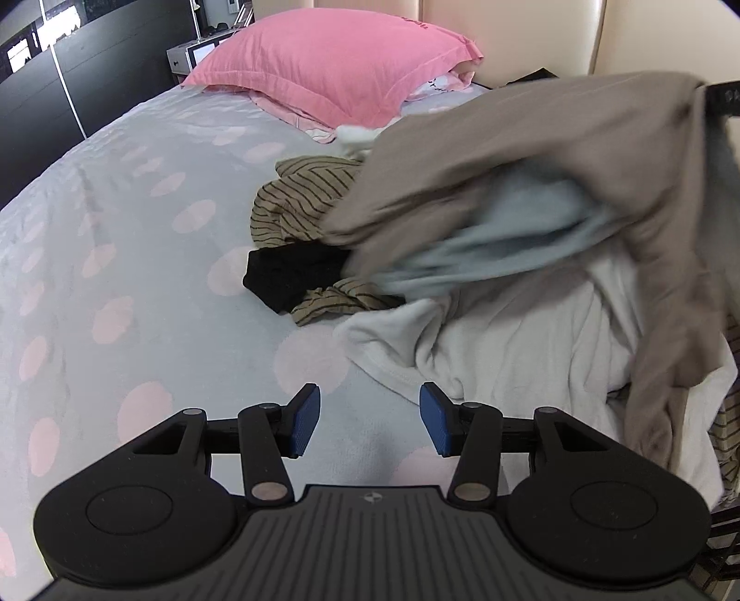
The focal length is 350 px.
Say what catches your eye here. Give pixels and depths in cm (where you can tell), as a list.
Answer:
- bed (139, 259): 38.6 cm
- white garment (518, 342): 22.1 cm
- beige garment (532, 153)
- dark wardrobe (56, 83)
- striped tan garment (301, 199): 37.9 cm
- black garment (292, 273): 32.6 cm

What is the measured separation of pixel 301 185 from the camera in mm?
383

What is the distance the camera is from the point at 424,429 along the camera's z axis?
254 millimetres

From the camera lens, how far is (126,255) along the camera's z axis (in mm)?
393

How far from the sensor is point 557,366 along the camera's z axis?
20.6cm

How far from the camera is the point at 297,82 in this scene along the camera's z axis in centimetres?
57.7

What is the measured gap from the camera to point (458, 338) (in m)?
0.247

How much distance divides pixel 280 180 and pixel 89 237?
0.368 meters

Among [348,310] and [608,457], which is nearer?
[608,457]

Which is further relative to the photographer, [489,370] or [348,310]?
[348,310]

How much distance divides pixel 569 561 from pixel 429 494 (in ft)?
0.102

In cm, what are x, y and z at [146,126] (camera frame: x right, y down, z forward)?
(-63.8, -51.5, 71.8)

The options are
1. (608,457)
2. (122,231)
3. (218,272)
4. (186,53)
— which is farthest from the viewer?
(186,53)

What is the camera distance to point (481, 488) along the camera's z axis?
0.062 meters

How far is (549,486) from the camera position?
0.191 feet

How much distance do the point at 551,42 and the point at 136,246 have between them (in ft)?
2.795

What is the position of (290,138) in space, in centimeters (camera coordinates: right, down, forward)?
(-14.9, -30.4, 55.0)

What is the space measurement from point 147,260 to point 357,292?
298mm
